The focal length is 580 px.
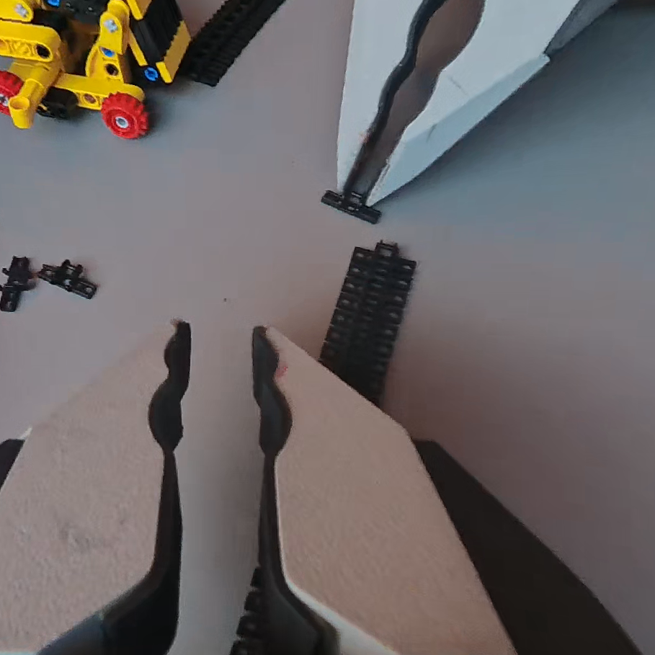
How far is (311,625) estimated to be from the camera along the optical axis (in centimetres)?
6.6

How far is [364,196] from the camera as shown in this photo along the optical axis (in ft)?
0.711

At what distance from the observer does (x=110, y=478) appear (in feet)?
0.265

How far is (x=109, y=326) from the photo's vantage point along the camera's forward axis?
180mm

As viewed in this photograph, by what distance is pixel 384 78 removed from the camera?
7.83 inches

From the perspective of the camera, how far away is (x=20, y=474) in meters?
0.079

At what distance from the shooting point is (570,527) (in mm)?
170
